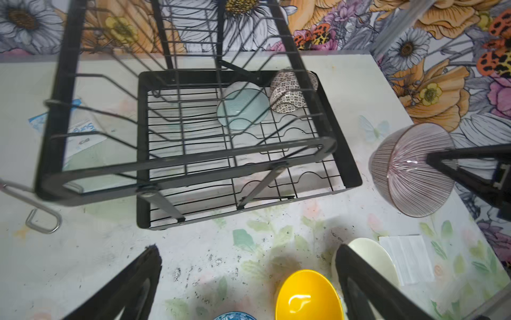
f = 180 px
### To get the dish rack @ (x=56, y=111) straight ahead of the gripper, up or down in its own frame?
up

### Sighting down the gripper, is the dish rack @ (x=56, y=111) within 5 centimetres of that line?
no

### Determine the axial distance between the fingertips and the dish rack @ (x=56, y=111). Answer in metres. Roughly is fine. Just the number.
0.05

